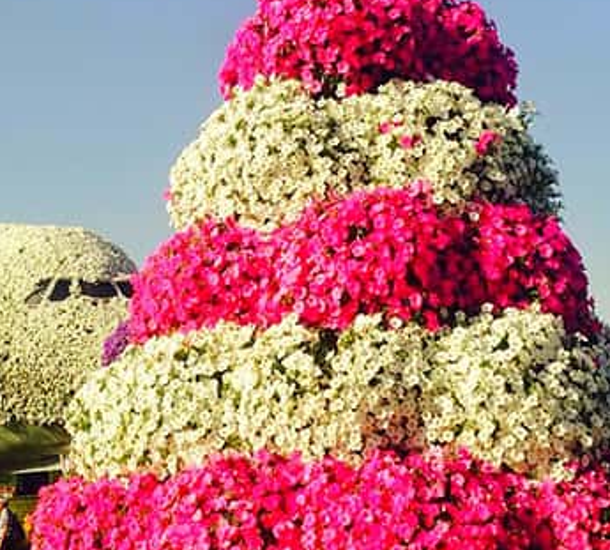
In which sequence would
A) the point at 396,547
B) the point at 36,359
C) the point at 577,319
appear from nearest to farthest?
the point at 396,547
the point at 577,319
the point at 36,359

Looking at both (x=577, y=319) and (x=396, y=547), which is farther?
(x=577, y=319)

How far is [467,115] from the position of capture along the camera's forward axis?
742 cm

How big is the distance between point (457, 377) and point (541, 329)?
0.56m

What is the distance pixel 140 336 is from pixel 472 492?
255 cm

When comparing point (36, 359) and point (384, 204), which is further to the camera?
point (36, 359)

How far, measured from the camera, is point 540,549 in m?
6.17

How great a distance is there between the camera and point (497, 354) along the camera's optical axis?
21.1ft

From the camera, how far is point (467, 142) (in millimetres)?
7265

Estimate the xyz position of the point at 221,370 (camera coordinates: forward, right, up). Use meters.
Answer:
(6.76, -0.46, -0.53)

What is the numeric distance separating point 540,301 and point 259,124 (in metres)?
1.98

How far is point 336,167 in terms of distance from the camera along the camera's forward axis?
7303 millimetres

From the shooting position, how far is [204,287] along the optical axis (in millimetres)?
7142

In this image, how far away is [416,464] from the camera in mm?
6290

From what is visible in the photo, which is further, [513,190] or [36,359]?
[36,359]

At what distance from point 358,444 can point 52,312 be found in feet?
77.8

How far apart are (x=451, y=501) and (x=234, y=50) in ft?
11.6

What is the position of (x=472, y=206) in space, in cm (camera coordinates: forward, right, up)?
(723, 99, 41)

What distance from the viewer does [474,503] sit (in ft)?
19.9

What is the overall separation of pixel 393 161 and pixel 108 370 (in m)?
2.15

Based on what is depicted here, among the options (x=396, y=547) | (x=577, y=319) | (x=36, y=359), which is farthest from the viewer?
(x=36, y=359)

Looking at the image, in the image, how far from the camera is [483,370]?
6355 mm

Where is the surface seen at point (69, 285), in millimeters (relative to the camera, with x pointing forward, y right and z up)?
(29658, -5718, -257)
